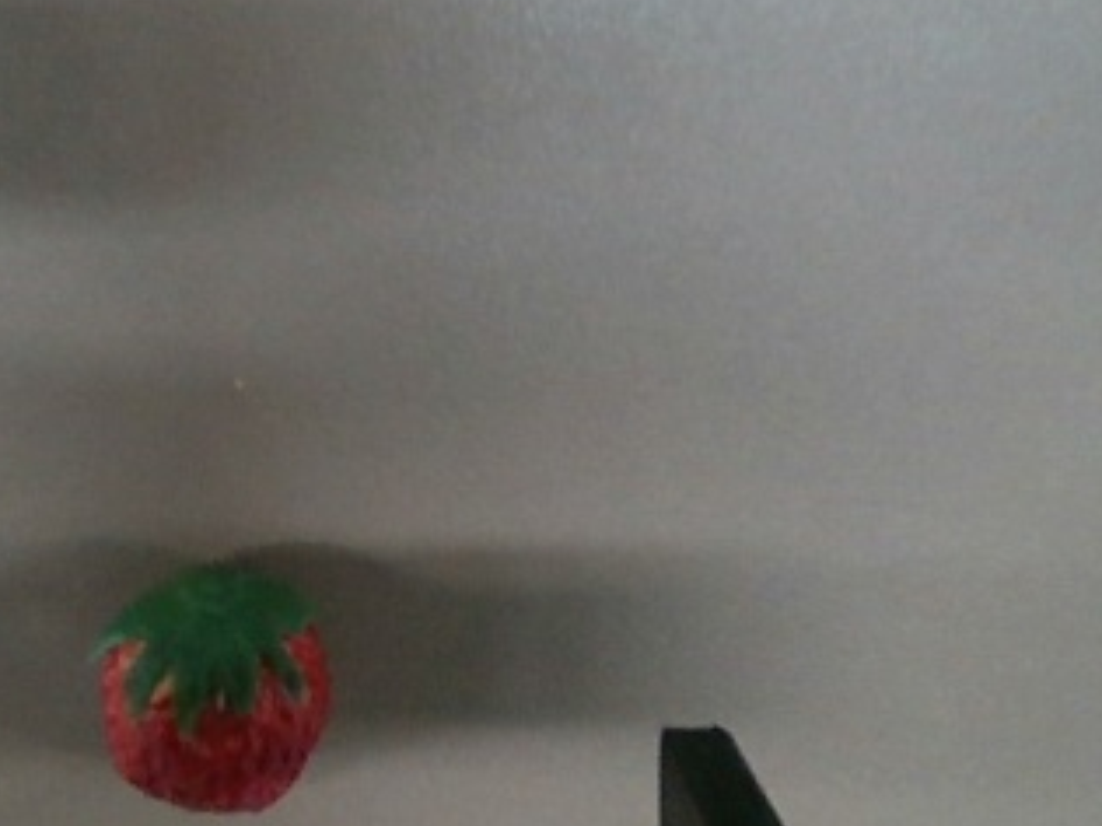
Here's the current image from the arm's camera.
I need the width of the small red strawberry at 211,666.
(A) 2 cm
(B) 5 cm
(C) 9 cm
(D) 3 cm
D
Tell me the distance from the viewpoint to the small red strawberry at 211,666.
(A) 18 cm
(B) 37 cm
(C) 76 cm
A
